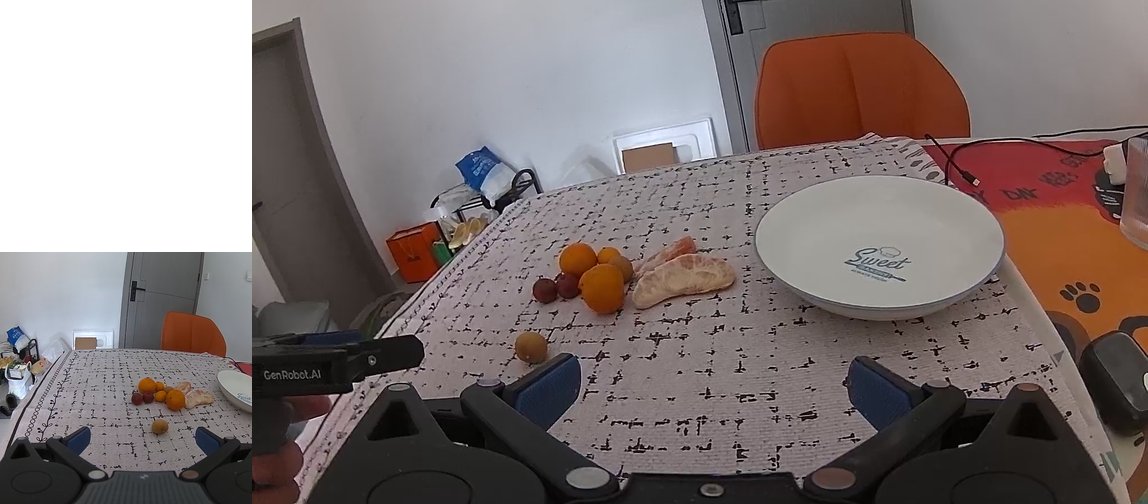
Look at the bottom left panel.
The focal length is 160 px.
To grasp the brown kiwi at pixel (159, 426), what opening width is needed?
2.9 centimetres
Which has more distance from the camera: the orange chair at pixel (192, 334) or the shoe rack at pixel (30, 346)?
the shoe rack
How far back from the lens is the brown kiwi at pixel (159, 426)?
26.0 centimetres
